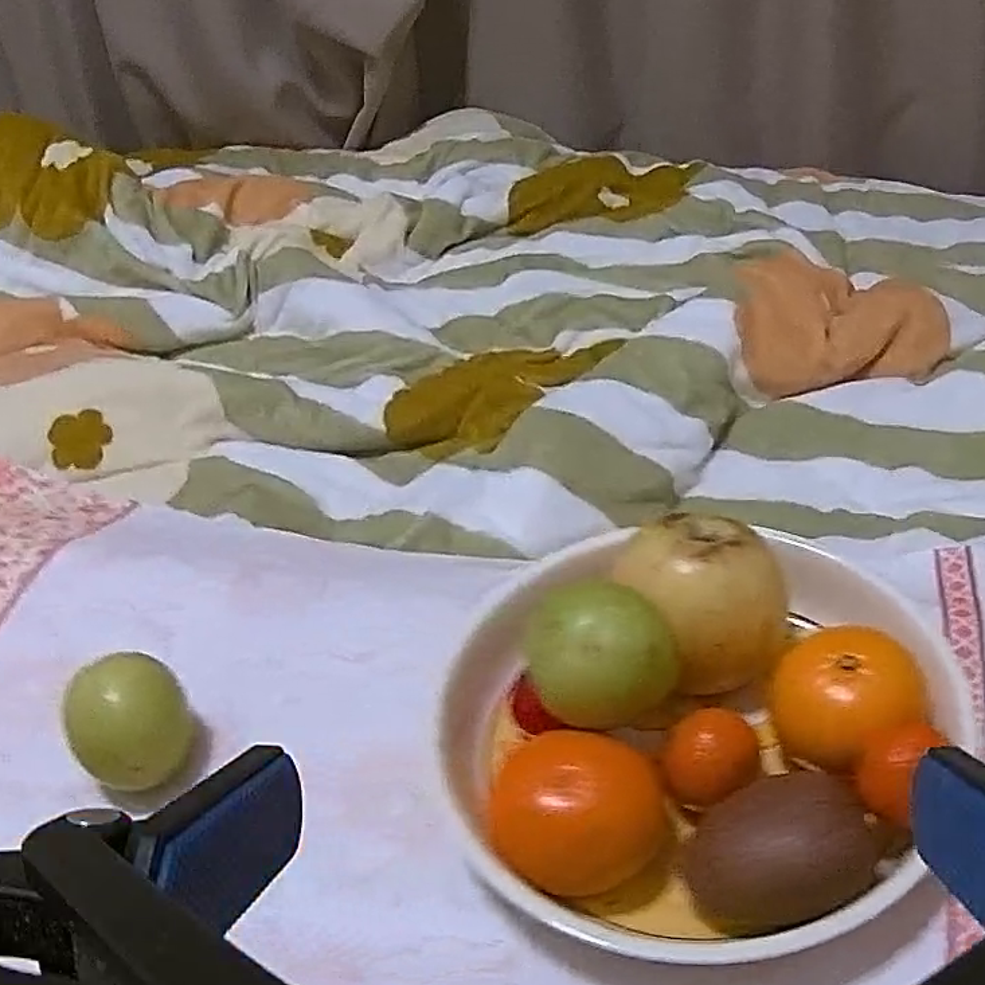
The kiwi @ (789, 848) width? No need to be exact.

6 cm.

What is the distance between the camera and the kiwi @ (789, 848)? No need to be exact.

30 cm.

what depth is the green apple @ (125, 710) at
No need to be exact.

35 cm.

